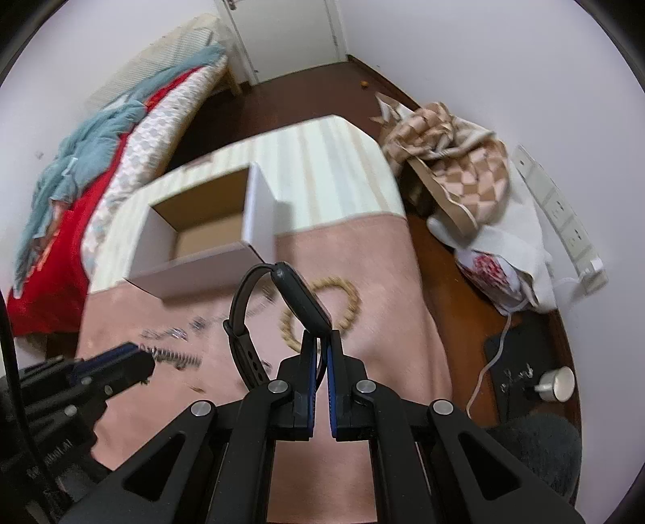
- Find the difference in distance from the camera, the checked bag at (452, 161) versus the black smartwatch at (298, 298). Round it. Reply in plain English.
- Subtracting the depth of the black smartwatch at (298, 298) from that of the checked bag at (452, 161) gives 50 centimeters.
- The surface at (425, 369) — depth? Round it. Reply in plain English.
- The scene depth at the surface at (425, 369) is 20 centimeters.
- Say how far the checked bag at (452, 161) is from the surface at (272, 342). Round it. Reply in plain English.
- The segment joining the checked bag at (452, 161) and the surface at (272, 342) has a length of 69 centimeters.
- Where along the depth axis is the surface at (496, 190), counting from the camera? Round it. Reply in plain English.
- The camera sees the surface at (496, 190) at a depth of 49 centimeters.
